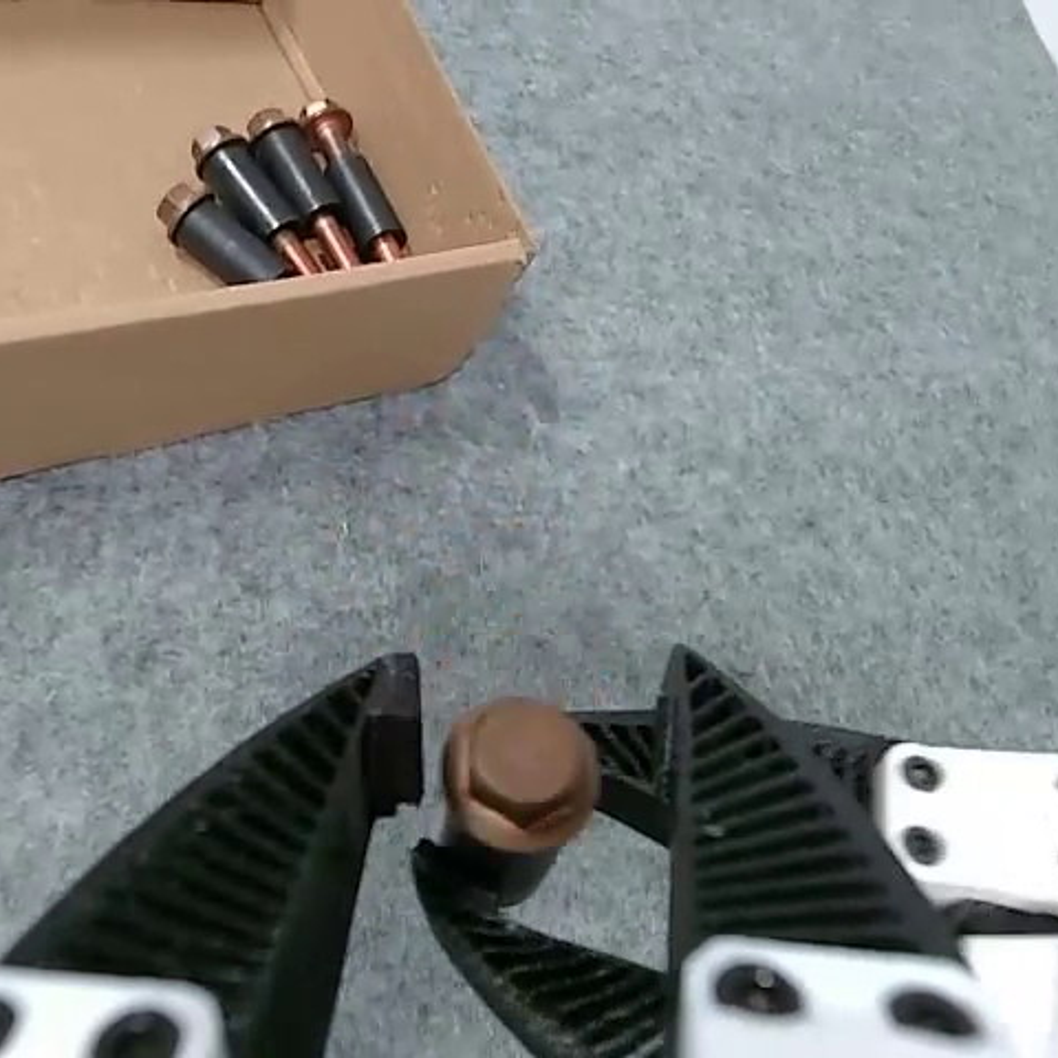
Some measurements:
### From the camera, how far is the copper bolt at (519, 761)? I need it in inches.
5.1 in.

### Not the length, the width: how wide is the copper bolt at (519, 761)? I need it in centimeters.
2.0 cm.

